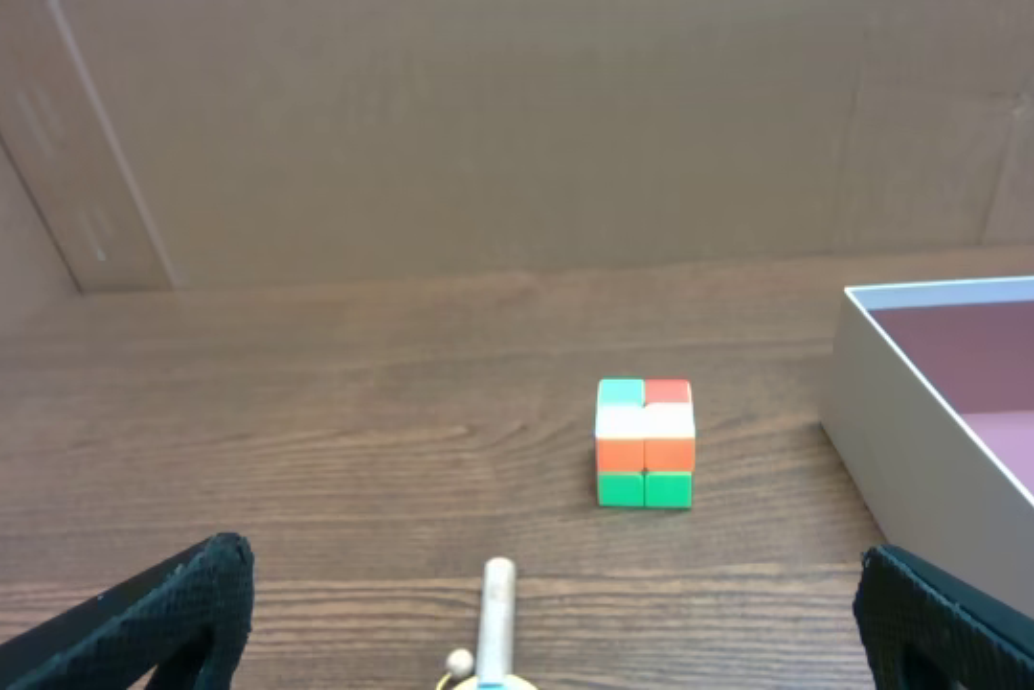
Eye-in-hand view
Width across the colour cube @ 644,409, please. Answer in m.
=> 0.048m
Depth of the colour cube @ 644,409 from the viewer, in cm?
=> 32.2cm
